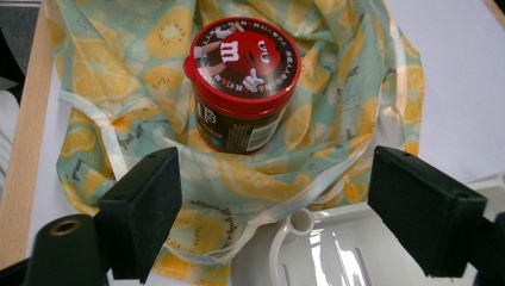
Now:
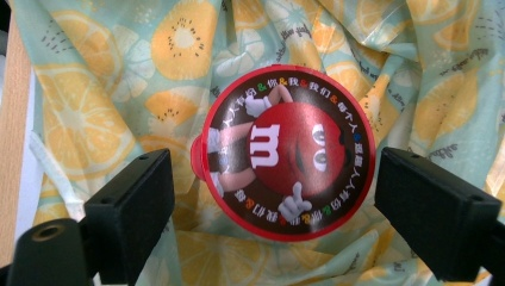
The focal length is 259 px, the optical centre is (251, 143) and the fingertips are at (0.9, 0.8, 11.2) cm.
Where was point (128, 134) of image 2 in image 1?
[135, 79]
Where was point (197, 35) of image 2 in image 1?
[179, 27]
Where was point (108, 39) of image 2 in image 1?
[115, 36]
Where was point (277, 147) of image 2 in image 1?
[237, 51]
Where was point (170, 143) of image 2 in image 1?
[164, 104]
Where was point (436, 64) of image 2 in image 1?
[345, 39]
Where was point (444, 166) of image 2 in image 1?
[354, 80]
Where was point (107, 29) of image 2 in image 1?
[115, 29]
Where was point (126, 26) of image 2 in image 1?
[128, 29]
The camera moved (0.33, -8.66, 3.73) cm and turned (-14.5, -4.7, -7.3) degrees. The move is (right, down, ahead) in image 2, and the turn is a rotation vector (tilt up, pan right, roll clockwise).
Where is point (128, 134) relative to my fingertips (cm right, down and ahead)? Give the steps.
In image 1: (135, 79)
Lens distortion: small
Corrected for the turn = (135, 79) rotated by (14.5, 4.7, 7.3) degrees = (163, -8)
Parallax in y = -8 - 134 = -142 px
Pixels from centre = -8 - 143 = -151 px
Depth = (focal length × move down - pixels from centre × move ahead) / parallax = (259 × (-8.66) - (-151) × 3.73) / (-142) = (-2242.94 - (-563.23)) / (-142) = -1679.71 / (-142) = 11.8 cm
Right of the camera = (x - centre x) × depth / focal length = (128 - 251) × 11.8 / 259 = -5.6 cm
Down from the camera = (y - centre y) × depth / focal length = (134 - 143) × 11.8 / 259 = -0.4 cm
From the fingertips = (right, down, depth) - fingertips = (-5.6, -0.4, 11.8) - (0.9, 0.8, 11.2) = (-6.5, -1.2, 0.6) cm
Would closing now pinch that exact spot? no
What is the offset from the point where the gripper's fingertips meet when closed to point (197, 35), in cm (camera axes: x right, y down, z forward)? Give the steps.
In image 1: (179, 27)
Lens distortion: small
Corrected for the turn = (179, 27) rotated by (14.5, 4.7, 7.3) degrees = (213, -69)
Parallax in y = -69 - 35 = -104 px
Pixels from centre = -69 - 143 = -212 px
Depth = (focal length × move down - pixels from centre × move ahead) / parallax = (259 × (-8.66) - (-212) × 3.73) / (-104) = (-2242.94 - (-790.76)) / (-104) = -1452.18 / (-104) = 14.0 cm
Right of the camera = (x - centre x) × depth / focal length = (197 - 251) × 14.0 / 259 = -2.9 cm
Down from the camera = (y - centre y) × depth / focal length = (35 - 143) × 14.0 / 259 = -5.8 cm
From the fingertips = (right, down, depth) - fingertips = (-2.9, -5.8, 14.0) - (0.9, 0.8, 11.2) = (-3.8, -6.6, 2.8) cm
Would closing now pinch that exact spot? no
